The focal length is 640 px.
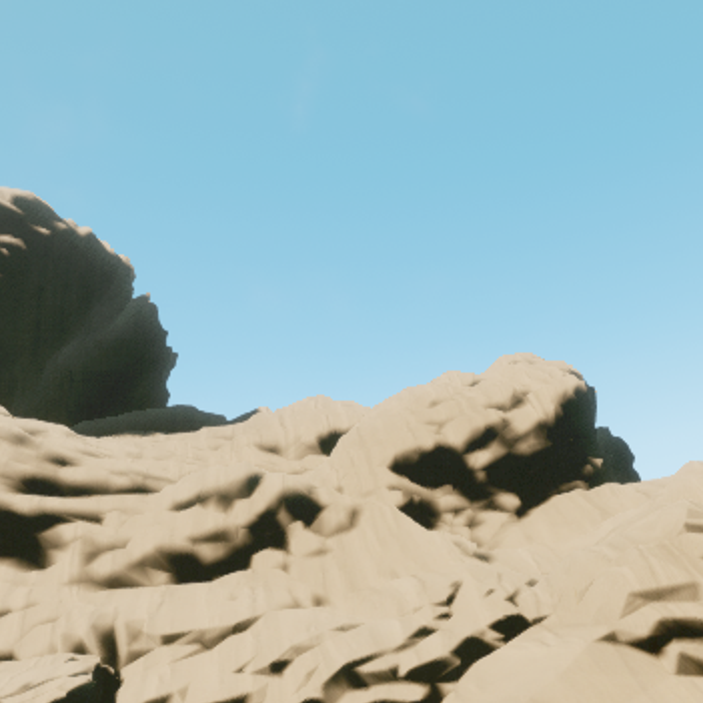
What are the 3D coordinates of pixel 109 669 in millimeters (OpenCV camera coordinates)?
(-7456, 10023, 19903)

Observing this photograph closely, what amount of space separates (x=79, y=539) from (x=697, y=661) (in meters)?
22.3

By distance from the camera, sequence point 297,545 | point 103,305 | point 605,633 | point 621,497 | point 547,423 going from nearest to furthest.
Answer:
point 605,633, point 297,545, point 621,497, point 547,423, point 103,305

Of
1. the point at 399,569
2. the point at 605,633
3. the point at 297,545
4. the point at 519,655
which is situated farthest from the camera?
the point at 297,545

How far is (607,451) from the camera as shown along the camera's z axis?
1752 inches

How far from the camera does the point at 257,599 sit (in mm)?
21271

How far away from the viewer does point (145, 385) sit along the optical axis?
70.0 meters

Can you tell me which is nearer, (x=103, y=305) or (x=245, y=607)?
(x=245, y=607)

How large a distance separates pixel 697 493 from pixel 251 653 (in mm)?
15321

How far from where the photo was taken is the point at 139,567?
25.2 m

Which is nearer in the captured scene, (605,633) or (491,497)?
(605,633)

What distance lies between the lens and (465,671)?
54.7ft

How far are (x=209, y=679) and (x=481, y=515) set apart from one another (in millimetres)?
14588

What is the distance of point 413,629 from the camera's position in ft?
58.5

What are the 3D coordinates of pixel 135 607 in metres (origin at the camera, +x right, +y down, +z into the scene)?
(-7.23, 8.81, 21.76)

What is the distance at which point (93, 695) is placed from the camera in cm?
1820

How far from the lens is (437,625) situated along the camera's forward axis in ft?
60.4

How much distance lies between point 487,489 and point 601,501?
5303 mm

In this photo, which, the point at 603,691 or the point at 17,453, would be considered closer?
the point at 603,691

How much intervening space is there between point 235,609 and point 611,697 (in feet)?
39.9

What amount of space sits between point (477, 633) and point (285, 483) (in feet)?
38.7

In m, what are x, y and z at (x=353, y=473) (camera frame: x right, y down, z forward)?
(0.20, 5.81, 29.31)

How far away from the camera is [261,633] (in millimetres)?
19262
